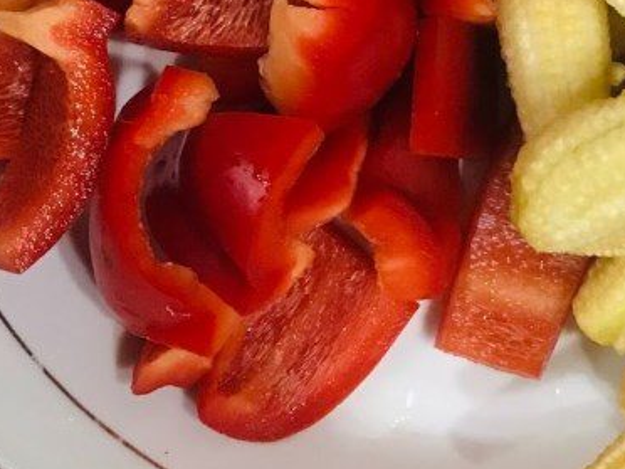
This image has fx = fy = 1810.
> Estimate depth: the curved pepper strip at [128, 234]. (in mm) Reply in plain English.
The curved pepper strip at [128, 234] is at a depth of 285 mm.
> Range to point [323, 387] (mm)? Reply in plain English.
From the lens, point [323, 387] is about 299 mm away.
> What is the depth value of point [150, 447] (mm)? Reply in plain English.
In this image, the depth of point [150, 447] is roughly 298 mm.
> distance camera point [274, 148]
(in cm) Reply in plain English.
Along the camera's viewing axis, point [274, 148] is 28.6 cm out.
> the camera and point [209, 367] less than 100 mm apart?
No
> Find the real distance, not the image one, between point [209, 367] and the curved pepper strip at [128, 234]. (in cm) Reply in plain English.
As the crow flies, point [209, 367] to the curved pepper strip at [128, 234] is 2.8 cm.
